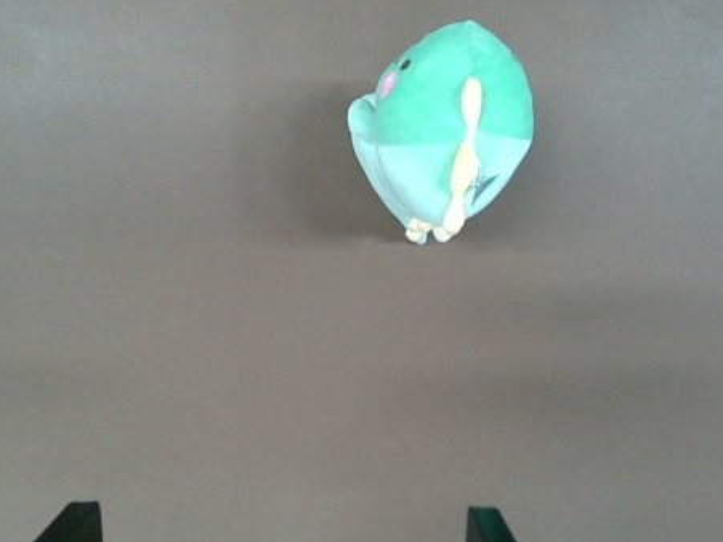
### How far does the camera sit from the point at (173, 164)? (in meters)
0.548 m from the camera.

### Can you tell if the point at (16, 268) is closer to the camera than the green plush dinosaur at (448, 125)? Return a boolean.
False

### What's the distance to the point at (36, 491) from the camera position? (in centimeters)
I'd estimate 59.8 cm.

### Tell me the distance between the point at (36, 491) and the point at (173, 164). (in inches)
Looks like 14.1 in.

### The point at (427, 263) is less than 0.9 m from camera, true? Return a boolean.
True

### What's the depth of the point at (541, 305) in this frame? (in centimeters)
The depth is 59.0 cm.

